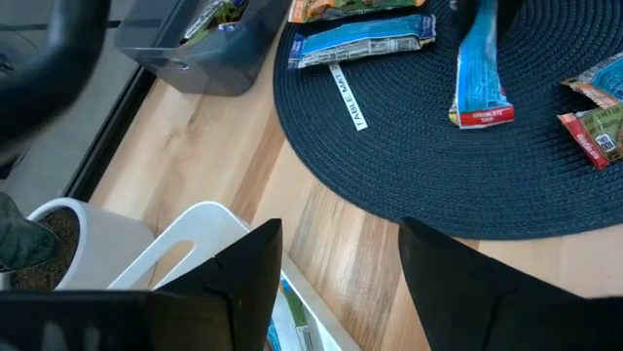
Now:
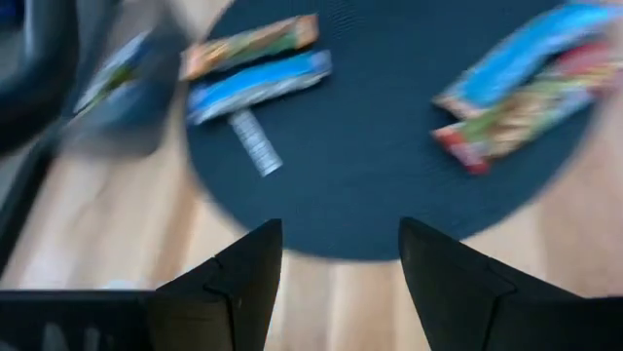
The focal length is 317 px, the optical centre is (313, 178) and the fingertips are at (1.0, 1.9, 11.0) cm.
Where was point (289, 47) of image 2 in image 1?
[397, 6]
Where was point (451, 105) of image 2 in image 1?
[583, 90]
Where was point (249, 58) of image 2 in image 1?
[357, 11]
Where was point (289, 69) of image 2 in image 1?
[393, 29]
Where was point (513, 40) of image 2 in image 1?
out of view
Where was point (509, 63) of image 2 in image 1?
out of view
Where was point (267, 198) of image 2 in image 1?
[351, 154]
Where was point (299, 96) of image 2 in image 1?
[401, 59]
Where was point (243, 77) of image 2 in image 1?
[347, 30]
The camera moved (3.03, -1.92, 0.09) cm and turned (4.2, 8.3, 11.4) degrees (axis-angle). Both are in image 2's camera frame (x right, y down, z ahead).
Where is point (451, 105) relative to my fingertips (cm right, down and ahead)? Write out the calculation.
Match in image 1: (583, 90)
Lens distortion: small
With the camera's turn undone = (583, 90) rotated by (-4.2, -8.3, -11.4) degrees = (491, 81)
Shift in x = 491 − 451 = 40 px
Pixels from centre = 491 − 313 = 178 px
Depth = (focal length × move right − pixels from centre × move ahead) / shift = (317 × 3.03 − 178 × 0.09) / 40 = (960.51 − 16.02) / 40 = 944.49 / 40 = 23.6 cm
Right of the camera = (x − centre x) × depth / focal length = (451 − 313) × 23.6 / 317 = 10.3 cm
Down from the camera = (y − centre y) × depth / focal length = (105 − 178) × 23.6 / 317 = -5.4 cm
Offset = (right, down, depth) − fingertips = (10.3, -5.4, 23.6) − (1.0, 1.9, 11.0) = (9.3, -7.3, 12.6) cm
If I closed now, would that point be between the fingertips? no
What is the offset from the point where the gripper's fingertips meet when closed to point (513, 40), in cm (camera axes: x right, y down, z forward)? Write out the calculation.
Match in image 1: out of view, so can't triangulate
Depth ≈ 23.7 cm
Right of the camera ≈ 15.2 cm
Down from the camera ≈ -10.5 cm
Offset = (right, down, depth) − fingertips = (15.2, -10.5, 23.7) − (1.0, 1.9, 11.0) = (14.2, -12.4, 12.7) cm
If I closed now, would that point be between the fingertips? no
